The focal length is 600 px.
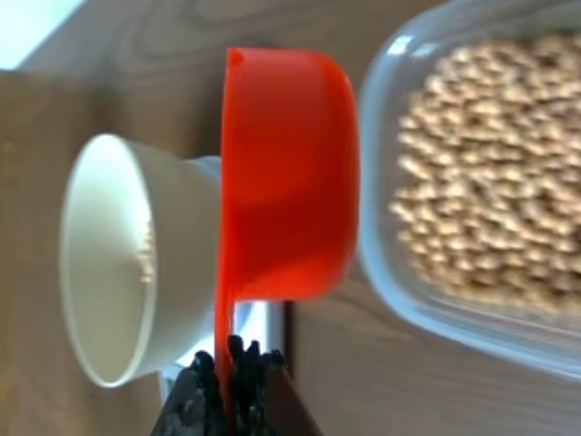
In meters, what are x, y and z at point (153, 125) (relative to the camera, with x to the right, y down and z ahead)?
(-0.134, -0.090, 0.566)

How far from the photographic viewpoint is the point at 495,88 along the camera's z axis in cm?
21.3

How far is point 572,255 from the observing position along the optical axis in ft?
0.643

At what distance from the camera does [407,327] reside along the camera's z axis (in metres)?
0.318

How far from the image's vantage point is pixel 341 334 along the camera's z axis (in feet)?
1.169

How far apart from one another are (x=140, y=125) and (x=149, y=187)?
27.4cm

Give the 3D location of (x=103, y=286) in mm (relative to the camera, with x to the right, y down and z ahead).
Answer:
(-148, 54, 459)

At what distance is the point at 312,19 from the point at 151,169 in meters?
0.140

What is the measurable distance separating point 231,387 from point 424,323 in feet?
0.477

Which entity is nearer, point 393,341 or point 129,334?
point 393,341

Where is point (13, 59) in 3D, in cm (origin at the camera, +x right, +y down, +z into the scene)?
(-48.9, -28.0, 99.0)

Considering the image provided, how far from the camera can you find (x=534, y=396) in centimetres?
26.6

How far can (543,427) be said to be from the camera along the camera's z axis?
262 millimetres

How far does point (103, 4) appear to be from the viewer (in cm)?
68.0

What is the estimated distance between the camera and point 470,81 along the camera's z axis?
22.1cm

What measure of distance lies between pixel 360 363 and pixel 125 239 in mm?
221

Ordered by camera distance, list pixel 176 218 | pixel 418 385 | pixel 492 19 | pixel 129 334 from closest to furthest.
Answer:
pixel 492 19
pixel 418 385
pixel 176 218
pixel 129 334

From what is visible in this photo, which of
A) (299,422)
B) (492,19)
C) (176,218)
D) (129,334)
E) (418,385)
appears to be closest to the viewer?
(299,422)

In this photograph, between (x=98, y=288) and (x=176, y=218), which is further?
(x=98, y=288)

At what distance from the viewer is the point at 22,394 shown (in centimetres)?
95.9

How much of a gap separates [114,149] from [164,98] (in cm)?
16.8

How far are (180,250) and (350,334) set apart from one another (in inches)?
4.30

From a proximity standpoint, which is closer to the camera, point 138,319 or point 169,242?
point 169,242
